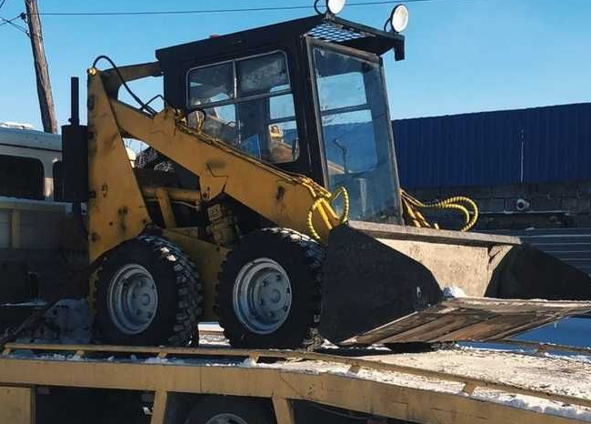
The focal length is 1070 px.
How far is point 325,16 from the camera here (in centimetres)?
768

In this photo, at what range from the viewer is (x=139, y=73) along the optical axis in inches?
340

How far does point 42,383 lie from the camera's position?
766cm

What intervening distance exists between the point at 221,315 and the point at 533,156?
18.8 metres

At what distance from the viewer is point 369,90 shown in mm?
8394

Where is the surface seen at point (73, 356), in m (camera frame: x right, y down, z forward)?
(-1.58, 1.03, 7.66)

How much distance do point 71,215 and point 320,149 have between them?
2.80m

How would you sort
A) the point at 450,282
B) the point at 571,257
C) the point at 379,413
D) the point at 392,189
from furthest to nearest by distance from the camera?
the point at 571,257 > the point at 392,189 > the point at 450,282 > the point at 379,413

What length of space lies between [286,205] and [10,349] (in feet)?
8.05

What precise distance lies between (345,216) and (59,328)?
2894 millimetres

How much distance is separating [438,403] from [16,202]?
192 inches

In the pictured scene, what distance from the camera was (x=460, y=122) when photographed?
2648 centimetres

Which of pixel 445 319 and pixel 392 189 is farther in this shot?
pixel 392 189

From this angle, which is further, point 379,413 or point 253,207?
point 253,207

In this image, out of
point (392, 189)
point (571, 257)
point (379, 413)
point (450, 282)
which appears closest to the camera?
point (379, 413)

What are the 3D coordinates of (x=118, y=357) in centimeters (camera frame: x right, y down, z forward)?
(-122, 101, 744)

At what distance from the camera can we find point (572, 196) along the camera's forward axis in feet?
80.0

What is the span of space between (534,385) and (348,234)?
1.42 metres

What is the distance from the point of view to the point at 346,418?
6380mm

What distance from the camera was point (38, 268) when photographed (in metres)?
9.23

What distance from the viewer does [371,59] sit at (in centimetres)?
841

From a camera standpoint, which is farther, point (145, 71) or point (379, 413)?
point (145, 71)

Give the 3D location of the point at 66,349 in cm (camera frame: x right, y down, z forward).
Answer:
(-162, 98, 767)
